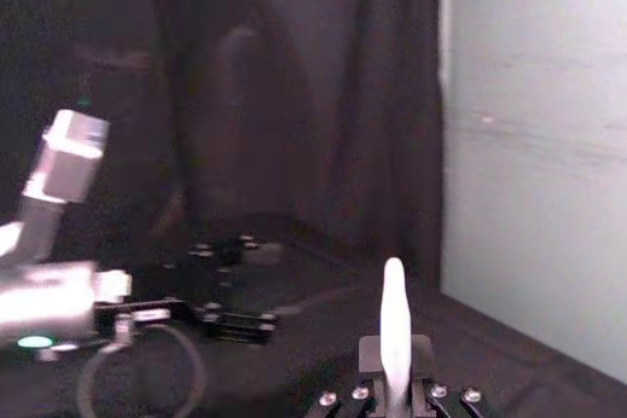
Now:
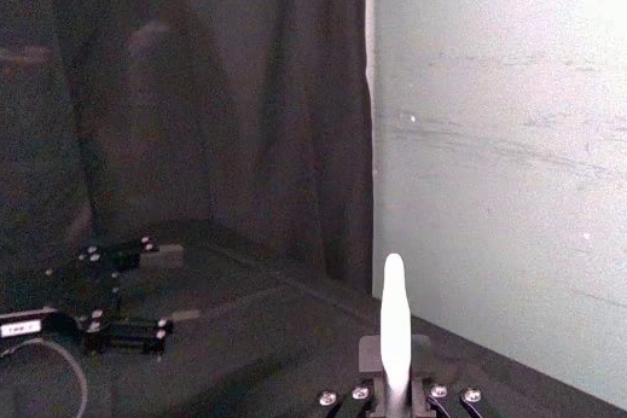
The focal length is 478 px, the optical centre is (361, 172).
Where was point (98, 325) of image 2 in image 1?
[213, 316]
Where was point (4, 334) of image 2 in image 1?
[137, 318]
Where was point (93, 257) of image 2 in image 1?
[203, 253]
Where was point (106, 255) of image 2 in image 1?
[213, 251]
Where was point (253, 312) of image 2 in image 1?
[338, 306]
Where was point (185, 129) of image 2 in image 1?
[267, 129]
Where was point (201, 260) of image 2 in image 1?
[284, 254]
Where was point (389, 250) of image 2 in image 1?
[460, 249]
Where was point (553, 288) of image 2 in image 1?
out of view
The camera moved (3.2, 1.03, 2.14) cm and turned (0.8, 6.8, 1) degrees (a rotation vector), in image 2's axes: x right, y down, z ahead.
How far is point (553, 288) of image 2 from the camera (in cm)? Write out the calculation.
Same point in image 1: out of view, so can't triangulate
Depth by eye ≈ 75.7 cm
